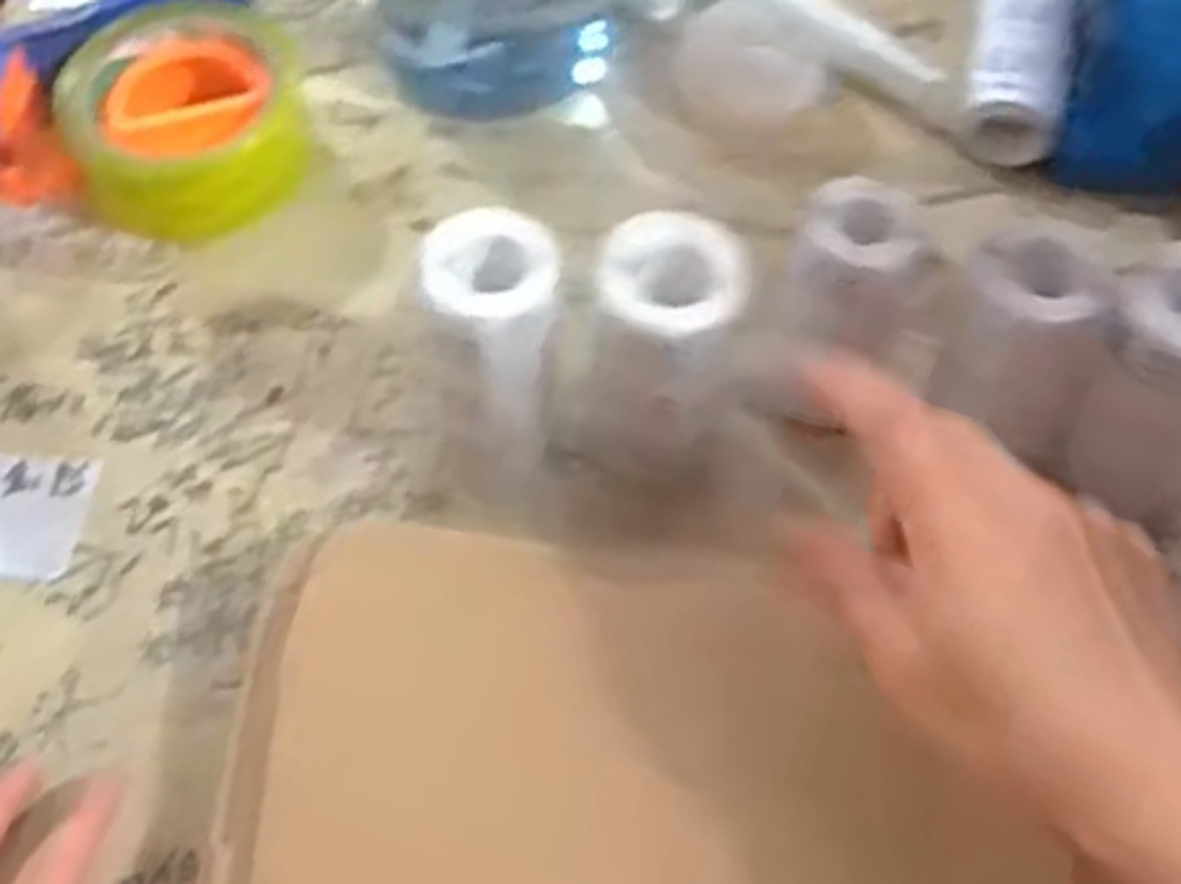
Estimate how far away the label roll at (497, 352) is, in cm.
53.2
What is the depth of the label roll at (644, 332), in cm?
52.6
